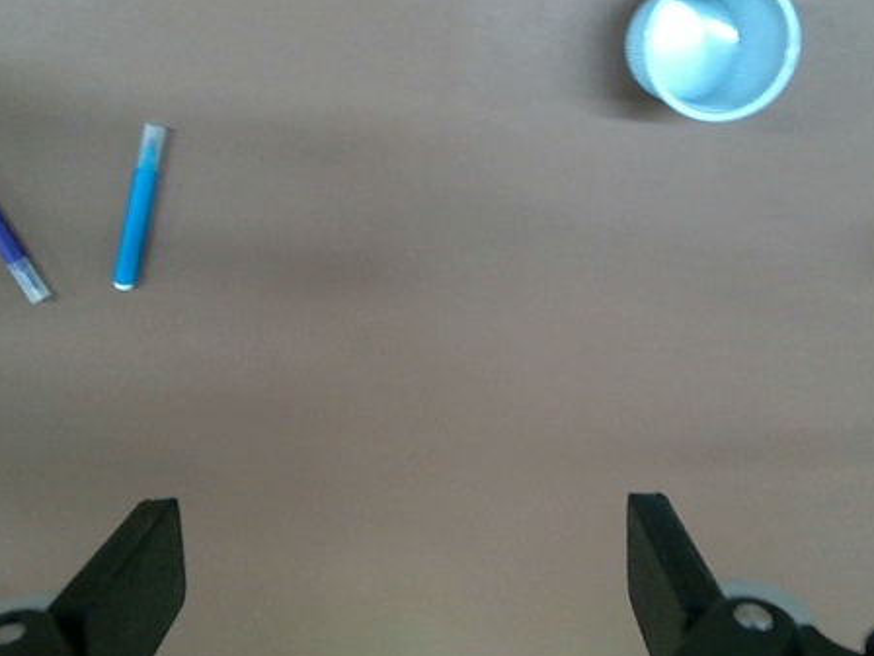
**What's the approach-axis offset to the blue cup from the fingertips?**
The remaining forward travel before the fingers are even with the blue cup is 0.378 metres.

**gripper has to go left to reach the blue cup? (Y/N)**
N

